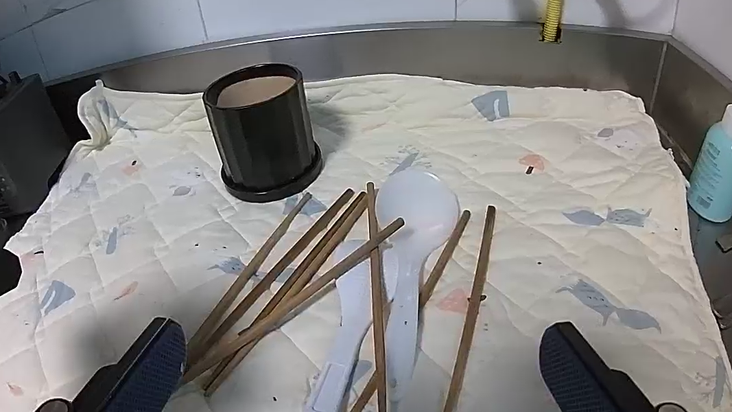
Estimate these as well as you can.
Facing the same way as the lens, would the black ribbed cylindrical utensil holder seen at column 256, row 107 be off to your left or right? left
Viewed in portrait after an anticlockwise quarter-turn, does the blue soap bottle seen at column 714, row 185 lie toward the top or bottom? top
